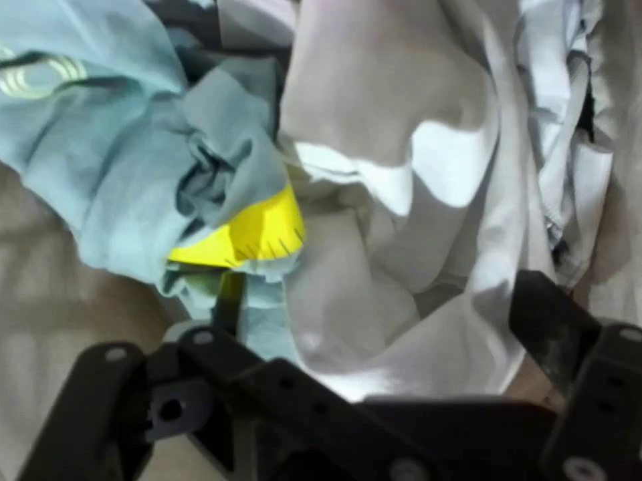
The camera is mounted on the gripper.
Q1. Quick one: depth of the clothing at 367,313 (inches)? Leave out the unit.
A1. 6.3

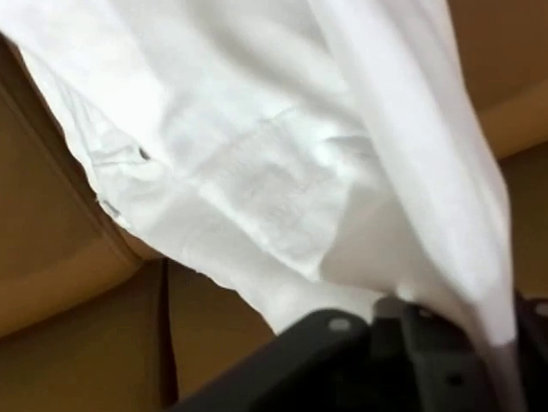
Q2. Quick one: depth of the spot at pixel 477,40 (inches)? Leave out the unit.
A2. 19.6

